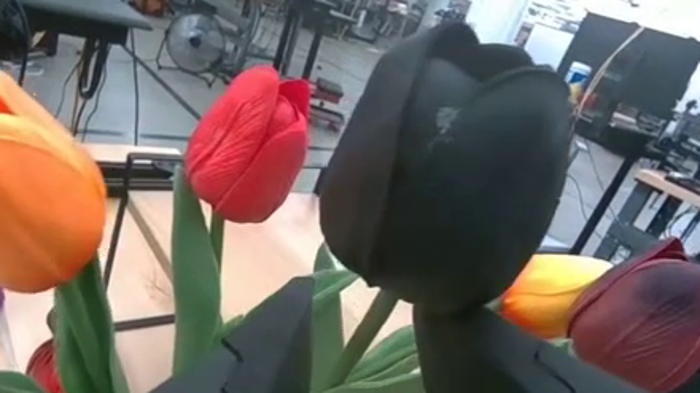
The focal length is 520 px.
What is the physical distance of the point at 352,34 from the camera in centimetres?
495.6

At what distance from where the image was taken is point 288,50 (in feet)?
15.286

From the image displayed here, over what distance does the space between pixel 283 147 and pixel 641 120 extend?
10.419ft

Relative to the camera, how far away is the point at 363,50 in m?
4.942

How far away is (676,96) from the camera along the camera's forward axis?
2799mm

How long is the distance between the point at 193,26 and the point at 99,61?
3.222m

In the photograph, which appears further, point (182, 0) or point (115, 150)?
point (182, 0)

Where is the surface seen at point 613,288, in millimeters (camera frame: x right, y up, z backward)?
(81, -29, -165)

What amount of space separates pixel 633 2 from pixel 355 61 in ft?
7.963

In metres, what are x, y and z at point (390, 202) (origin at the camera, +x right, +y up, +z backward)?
(0.006, -0.001, -0.077)

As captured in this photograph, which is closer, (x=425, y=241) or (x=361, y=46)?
(x=425, y=241)

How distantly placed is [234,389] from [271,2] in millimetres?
4882

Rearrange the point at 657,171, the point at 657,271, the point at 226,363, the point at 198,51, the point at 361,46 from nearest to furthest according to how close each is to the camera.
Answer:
the point at 226,363 < the point at 657,271 < the point at 657,171 < the point at 198,51 < the point at 361,46

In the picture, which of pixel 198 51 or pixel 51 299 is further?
pixel 198 51

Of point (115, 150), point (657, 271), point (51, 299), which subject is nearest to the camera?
point (657, 271)

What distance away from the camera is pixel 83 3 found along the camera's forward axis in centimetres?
107.0

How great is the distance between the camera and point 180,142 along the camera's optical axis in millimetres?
3014

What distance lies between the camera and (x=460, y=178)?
75 mm

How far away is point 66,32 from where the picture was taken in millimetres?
1019

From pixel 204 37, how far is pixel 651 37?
326.2cm

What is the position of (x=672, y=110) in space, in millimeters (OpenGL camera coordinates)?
(1686, 450, -2818)

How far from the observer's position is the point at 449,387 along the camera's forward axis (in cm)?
8.5

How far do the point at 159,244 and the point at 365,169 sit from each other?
0.314m
